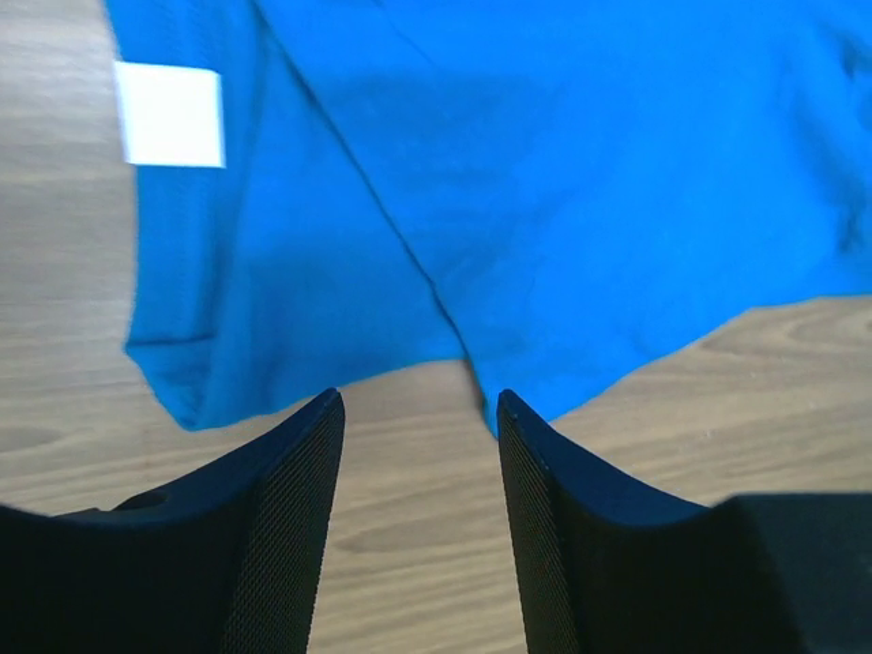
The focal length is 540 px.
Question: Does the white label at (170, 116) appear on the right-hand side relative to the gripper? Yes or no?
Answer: no

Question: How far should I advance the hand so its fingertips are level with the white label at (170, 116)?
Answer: 5.8 centimeters

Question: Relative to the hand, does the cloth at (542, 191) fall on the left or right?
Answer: right

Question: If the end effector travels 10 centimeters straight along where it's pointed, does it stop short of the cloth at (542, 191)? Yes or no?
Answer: no

